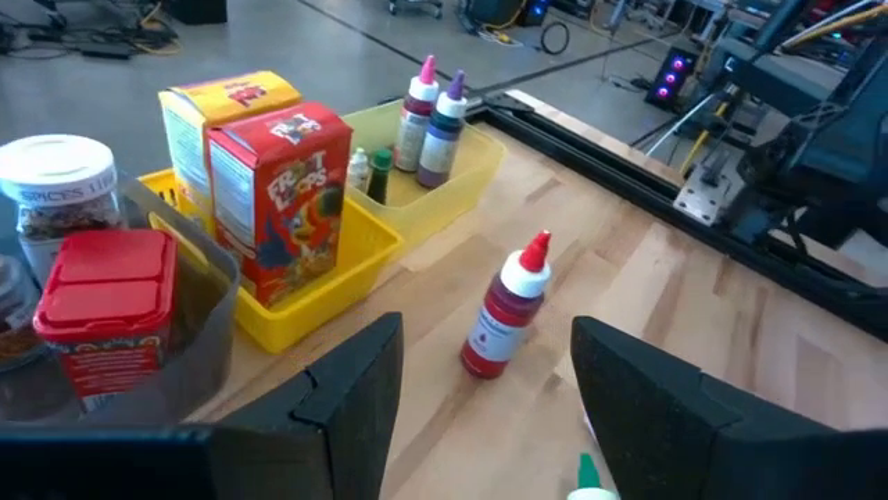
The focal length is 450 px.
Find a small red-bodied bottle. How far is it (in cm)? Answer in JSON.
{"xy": [514, 299], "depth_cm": 26.5}
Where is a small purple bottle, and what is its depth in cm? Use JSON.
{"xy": [446, 125], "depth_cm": 42.8}
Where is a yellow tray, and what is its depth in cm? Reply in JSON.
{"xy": [279, 327], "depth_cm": 25.7}
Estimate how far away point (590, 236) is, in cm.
48.7
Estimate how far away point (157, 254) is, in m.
0.214
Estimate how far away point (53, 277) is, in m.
0.190
